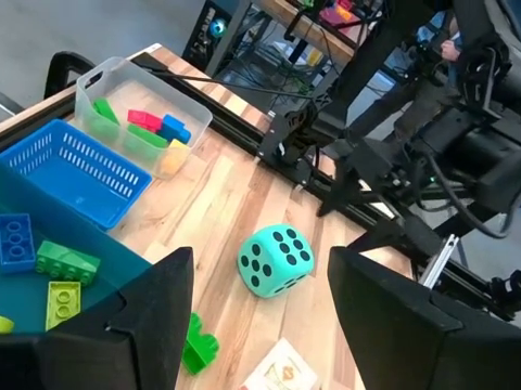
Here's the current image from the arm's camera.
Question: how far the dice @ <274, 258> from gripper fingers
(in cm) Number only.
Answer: 36.8

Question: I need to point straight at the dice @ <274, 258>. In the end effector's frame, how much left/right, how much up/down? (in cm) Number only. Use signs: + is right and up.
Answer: [4.1, -18.1]

